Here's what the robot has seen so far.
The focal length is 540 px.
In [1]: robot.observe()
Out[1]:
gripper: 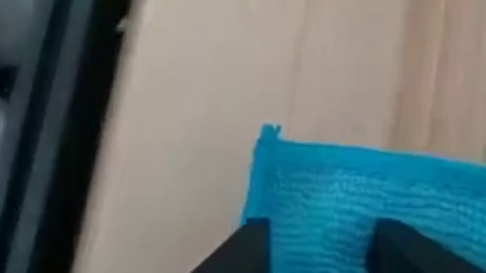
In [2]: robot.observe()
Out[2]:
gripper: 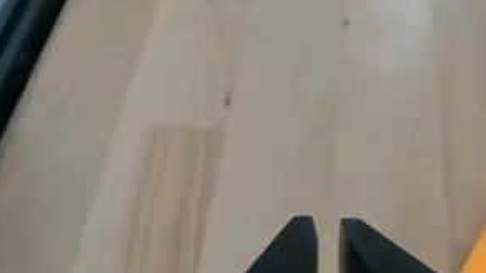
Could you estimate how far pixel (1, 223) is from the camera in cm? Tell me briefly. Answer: It's about 21.2 cm away.
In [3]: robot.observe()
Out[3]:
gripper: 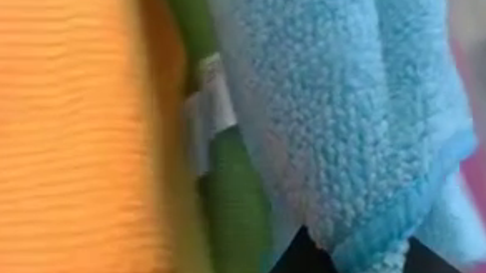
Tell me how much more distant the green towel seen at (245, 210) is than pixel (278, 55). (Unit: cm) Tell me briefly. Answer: The green towel seen at (245, 210) is 3.0 cm farther back.
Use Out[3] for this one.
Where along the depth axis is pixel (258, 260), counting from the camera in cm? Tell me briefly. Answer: Estimated at 12.2 cm.
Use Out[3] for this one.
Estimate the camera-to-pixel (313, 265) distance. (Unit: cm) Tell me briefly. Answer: 8.0 cm, roughly.
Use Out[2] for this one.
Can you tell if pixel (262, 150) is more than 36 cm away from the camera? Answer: No.
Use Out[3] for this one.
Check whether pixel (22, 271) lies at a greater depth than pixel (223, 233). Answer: No.
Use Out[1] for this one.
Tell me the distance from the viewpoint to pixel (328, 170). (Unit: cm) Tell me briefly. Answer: Maybe 10.6 cm.
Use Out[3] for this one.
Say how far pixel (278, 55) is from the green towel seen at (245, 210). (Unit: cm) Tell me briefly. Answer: I'd say 4.3 cm.
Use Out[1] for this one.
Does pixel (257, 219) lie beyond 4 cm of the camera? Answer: Yes.
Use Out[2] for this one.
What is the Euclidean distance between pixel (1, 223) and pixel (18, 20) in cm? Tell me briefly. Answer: About 10.4 cm.
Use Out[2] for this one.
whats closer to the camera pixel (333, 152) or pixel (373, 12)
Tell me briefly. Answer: I'd say pixel (333, 152).
